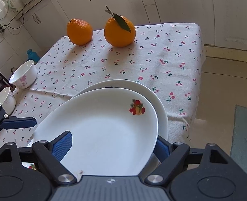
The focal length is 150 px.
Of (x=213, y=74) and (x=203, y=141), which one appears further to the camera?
(x=213, y=74)

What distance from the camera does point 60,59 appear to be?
1.517 feet

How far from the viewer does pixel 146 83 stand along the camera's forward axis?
26.3cm

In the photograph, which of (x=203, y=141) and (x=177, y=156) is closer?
(x=177, y=156)

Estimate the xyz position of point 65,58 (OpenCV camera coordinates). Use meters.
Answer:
(-0.186, -0.137, 0.452)

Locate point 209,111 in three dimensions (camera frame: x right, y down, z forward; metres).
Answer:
(0.482, 0.063, 0.746)

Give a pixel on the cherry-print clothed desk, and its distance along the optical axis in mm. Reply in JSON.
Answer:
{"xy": [136, 61], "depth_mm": 320}

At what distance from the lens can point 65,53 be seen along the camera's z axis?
474mm

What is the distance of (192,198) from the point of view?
4.4 centimetres

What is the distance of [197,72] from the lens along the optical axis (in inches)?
10.06

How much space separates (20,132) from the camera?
30.1cm

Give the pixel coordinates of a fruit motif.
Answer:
(137, 108)

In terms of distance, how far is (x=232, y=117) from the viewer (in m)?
0.667

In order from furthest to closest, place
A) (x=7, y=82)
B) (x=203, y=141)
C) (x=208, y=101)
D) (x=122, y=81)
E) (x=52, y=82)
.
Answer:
1. (x=7, y=82)
2. (x=208, y=101)
3. (x=203, y=141)
4. (x=52, y=82)
5. (x=122, y=81)

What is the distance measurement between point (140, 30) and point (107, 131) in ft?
1.082

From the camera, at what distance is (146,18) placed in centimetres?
95.3

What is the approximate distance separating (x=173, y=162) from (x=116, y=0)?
1.118m

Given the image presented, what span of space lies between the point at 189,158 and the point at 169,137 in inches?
4.45

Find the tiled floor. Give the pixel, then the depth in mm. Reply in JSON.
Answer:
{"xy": [227, 86], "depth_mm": 781}

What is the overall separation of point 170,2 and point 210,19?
0.911ft
